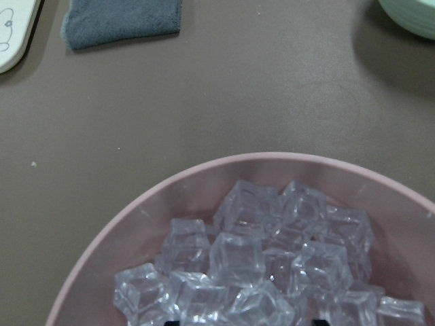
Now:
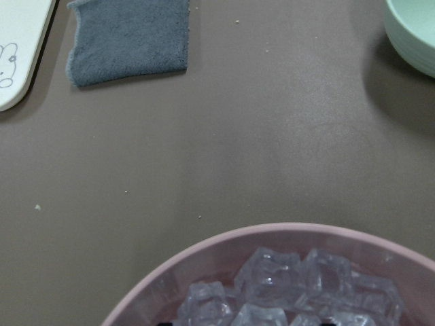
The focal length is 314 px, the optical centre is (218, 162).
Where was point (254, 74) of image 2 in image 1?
[246, 36]
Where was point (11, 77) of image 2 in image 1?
[7, 42]
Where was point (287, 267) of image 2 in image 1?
[264, 199]
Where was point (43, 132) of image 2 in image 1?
[39, 93]
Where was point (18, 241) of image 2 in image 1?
[15, 196]
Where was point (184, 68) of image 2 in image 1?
[177, 30]
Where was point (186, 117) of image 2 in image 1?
[178, 78]
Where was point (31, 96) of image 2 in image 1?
[27, 60]
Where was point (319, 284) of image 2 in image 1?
[294, 211]
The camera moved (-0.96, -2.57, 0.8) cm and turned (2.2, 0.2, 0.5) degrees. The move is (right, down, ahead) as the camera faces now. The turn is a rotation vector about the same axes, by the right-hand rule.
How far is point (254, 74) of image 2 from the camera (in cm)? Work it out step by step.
In image 1: (246, 36)
Lens distortion: small
Corrected for the turn = (246, 36) rotated by (-2.2, -0.2, -0.5) degrees = (243, 50)
Shift in y = 50 - 74 = -24 px
Pixels from centre = 50 - 162 = -112 px
Depth = (focal length * move down - pixels from centre * move ahead) / shift = (314 * (-2.57) - (-112) * 0.8) / (-24) = (-806.98 - (-89.6)) / (-24) = -717.38 / (-24) = 29.9 cm
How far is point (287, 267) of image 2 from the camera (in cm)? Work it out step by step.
In image 1: (264, 199)
Lens distortion: small
Corrected for the turn = (264, 199) rotated by (-2.2, -0.2, -0.5) degrees = (263, 211)
Shift in y = 211 - 267 = -56 px
Pixels from centre = 211 - 162 = 49 px
Depth = (focal length * move down - pixels from centre * move ahead) / shift = (314 * (-2.57) - 49 * 0.8) / (-56) = (-806.98 - 39.2) / (-56) = -846.18 / (-56) = 15.1 cm
